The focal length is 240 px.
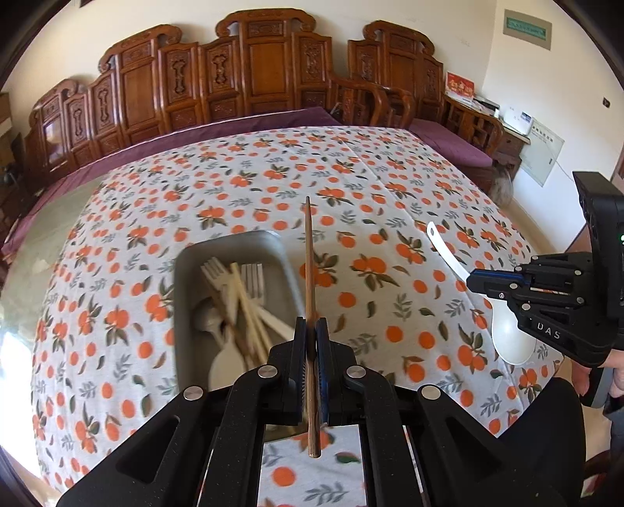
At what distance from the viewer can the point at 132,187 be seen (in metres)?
0.42

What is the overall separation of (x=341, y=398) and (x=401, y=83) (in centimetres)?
163.4

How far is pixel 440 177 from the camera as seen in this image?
490mm

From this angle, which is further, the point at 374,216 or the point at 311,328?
the point at 374,216

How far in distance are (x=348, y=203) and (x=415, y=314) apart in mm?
214

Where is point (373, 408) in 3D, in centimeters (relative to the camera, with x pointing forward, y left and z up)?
(6.2, -1.9, -4.3)

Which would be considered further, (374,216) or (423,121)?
(423,121)

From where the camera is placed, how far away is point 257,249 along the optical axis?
27.5 centimetres

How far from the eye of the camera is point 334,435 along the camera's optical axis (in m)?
0.18

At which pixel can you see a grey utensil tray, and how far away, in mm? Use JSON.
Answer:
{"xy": [182, 296], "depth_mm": 226}

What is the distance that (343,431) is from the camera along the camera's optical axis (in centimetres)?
18.3

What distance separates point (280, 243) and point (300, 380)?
0.626ft

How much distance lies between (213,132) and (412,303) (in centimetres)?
104.9

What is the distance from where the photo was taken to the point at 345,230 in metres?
0.35

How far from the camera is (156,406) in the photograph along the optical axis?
0.18 meters

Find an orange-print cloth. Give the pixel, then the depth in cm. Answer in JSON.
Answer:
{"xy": [371, 176], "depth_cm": 45.4}

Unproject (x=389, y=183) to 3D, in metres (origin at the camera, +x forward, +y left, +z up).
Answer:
(0.444, -0.156, 0.165)

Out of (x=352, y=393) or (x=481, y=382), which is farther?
(x=481, y=382)

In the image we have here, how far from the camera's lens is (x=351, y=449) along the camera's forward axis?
171 millimetres

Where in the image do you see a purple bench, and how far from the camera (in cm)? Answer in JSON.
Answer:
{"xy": [449, 137], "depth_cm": 101.1}

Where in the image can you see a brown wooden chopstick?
(309,257)
